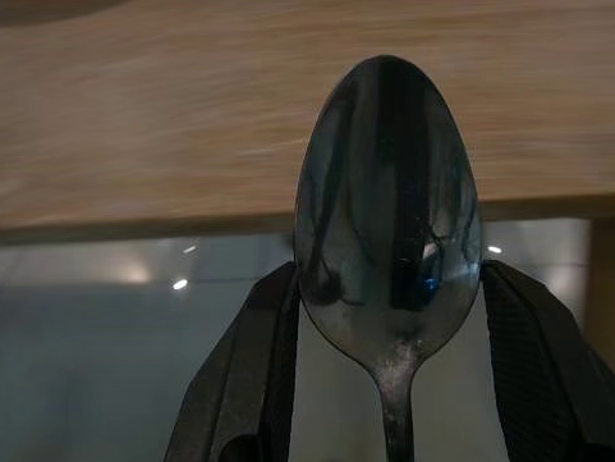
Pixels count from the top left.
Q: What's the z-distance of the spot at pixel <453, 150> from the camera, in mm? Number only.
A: 104
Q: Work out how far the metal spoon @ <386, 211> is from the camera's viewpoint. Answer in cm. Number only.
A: 9.7
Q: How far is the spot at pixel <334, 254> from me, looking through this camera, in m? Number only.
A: 0.101
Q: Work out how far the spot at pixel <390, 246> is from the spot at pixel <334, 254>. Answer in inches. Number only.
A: 0.4
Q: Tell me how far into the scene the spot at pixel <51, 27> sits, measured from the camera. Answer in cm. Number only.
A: 29.7
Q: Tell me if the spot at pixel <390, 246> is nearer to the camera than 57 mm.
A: no
